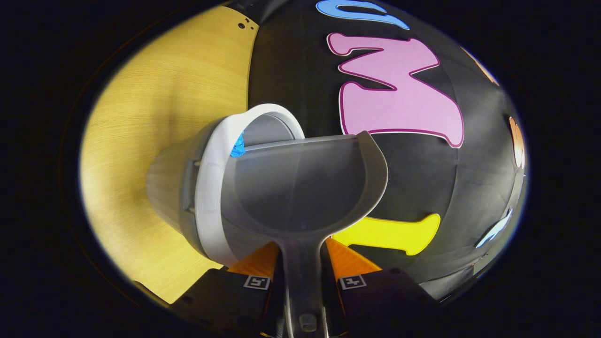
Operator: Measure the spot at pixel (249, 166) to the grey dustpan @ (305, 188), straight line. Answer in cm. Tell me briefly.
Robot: Best guess: 8.1 cm.
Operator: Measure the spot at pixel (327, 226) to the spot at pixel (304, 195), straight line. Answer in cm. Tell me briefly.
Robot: Best guess: 4.6 cm.
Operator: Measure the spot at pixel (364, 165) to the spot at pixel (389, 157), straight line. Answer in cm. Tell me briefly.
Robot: Best guess: 16.6 cm.
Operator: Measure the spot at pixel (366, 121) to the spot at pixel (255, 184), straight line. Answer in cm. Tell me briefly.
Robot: Best guess: 27.4 cm.
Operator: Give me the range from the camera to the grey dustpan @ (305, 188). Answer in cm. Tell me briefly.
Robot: That's 16.8 cm.
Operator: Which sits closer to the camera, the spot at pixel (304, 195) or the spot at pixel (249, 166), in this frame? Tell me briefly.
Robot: That would be the spot at pixel (304, 195).
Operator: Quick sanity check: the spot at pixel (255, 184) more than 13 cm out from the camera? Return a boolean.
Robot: True
